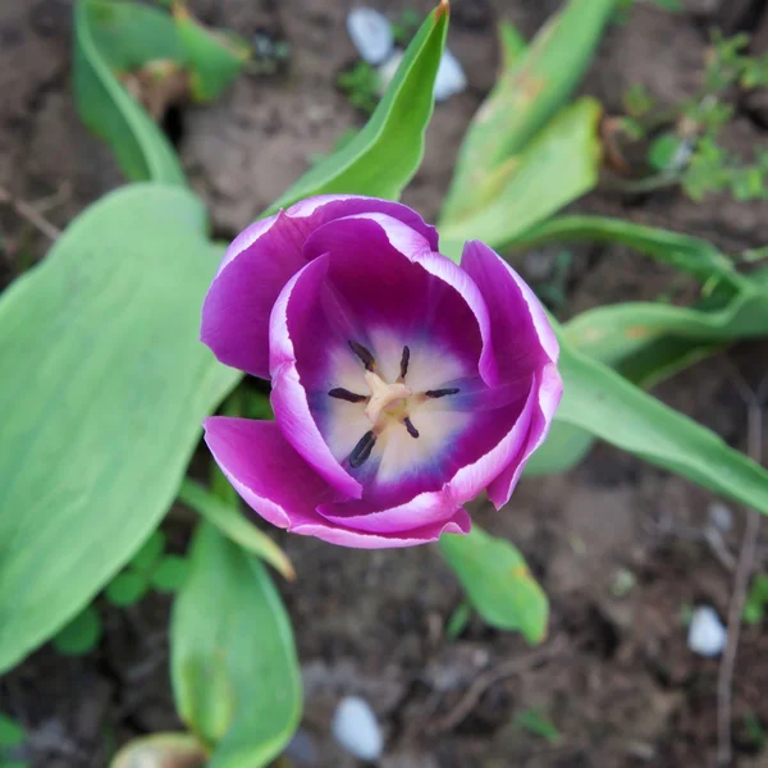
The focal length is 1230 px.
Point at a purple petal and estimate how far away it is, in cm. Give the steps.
Location: (517, 351)
Endpoints: (487, 246), (507, 499)
Apparent span = sqrt((507 - 487)^2 + (499 - 246)^2) = 254 px
Real span ≈ 4.0 cm
Distance from the camera = focal length * real span / apparent span = 1230 * 4.0 / 254 = 19.4 cm
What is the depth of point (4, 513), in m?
0.222
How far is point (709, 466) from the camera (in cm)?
21.6
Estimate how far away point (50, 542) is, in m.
0.223
